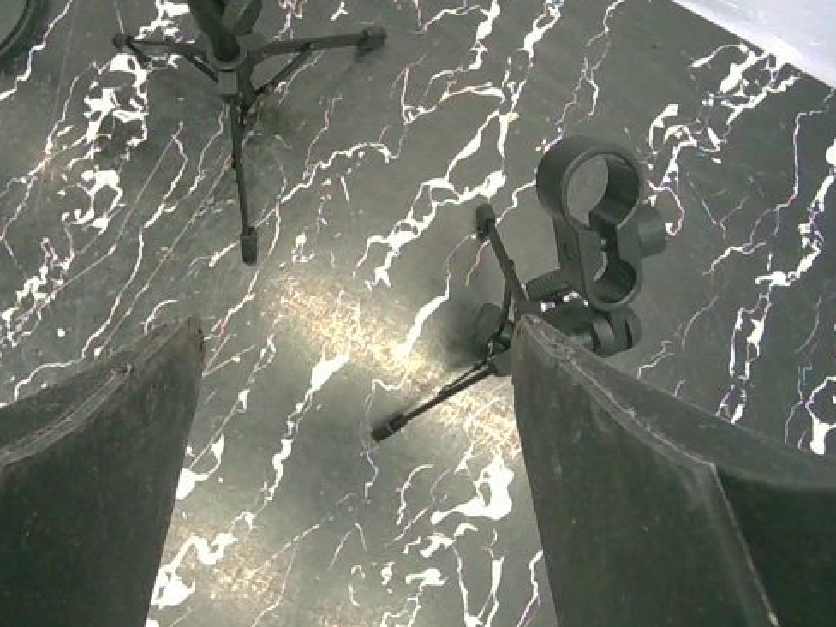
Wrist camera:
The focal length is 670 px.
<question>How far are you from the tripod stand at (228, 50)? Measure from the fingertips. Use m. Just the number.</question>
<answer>0.251</answer>
